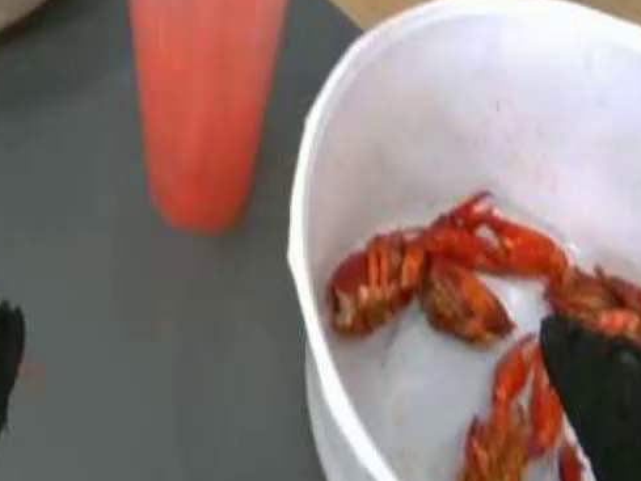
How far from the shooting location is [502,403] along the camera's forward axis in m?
0.304

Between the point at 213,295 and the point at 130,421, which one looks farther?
the point at 213,295

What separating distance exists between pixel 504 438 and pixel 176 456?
145 mm

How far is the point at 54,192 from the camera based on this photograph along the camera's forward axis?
33.2 centimetres

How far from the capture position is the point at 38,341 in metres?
0.291

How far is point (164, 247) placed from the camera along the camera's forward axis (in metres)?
0.329

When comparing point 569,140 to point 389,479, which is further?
point 569,140

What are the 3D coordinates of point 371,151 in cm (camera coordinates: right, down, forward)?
(2.3, -3.2, 32.0)

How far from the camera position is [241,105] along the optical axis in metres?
0.287

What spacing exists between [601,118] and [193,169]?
20.5 cm

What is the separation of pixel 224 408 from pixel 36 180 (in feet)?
0.470

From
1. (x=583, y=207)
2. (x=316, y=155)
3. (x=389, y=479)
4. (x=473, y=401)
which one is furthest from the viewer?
(x=583, y=207)

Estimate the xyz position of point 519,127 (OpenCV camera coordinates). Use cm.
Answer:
(10.2, -4.3, 35.3)

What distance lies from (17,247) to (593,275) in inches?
12.05

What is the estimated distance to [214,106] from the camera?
276 millimetres

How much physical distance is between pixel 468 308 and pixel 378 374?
1.99 inches

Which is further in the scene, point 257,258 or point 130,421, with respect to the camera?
point 257,258

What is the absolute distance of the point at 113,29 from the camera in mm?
393

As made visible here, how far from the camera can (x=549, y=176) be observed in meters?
0.363

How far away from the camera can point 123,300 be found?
1.019 ft

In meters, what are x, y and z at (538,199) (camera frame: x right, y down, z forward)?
(0.117, -0.015, 0.370)

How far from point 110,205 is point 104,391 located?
8.4 cm

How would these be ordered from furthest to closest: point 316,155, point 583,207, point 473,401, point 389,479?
point 583,207, point 473,401, point 316,155, point 389,479
